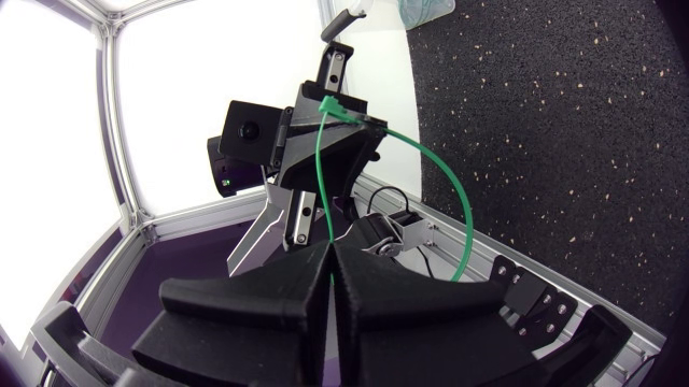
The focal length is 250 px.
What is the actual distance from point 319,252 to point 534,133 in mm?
299

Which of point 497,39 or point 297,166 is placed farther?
point 497,39

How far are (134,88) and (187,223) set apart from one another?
48.2 centimetres

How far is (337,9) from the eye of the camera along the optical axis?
0.647 m

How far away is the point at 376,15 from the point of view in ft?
1.146

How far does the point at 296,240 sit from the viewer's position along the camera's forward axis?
0.561 feet

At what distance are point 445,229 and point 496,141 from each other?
0.190 m

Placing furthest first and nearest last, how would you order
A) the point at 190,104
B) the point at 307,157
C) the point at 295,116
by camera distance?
1. the point at 190,104
2. the point at 295,116
3. the point at 307,157

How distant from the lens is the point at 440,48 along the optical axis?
13.05 inches

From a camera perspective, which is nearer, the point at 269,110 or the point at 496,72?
the point at 269,110

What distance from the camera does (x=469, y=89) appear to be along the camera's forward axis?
307mm

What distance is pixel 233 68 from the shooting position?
648 millimetres

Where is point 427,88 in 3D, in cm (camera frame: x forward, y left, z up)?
(39.3, -16.7, 16.6)

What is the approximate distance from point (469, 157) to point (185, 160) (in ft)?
2.471

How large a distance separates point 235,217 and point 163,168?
29.3 centimetres

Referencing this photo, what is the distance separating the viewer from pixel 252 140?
0.178 meters

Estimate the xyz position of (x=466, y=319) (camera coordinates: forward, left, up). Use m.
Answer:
(0.037, -0.026, -0.027)

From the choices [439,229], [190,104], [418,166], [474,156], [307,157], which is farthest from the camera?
[190,104]

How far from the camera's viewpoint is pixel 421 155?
0.468 metres

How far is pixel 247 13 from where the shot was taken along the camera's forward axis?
2.002 ft

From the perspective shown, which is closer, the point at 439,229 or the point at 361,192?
the point at 439,229

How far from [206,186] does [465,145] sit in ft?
2.362

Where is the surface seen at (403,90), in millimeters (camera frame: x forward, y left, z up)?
(479, -146, 192)
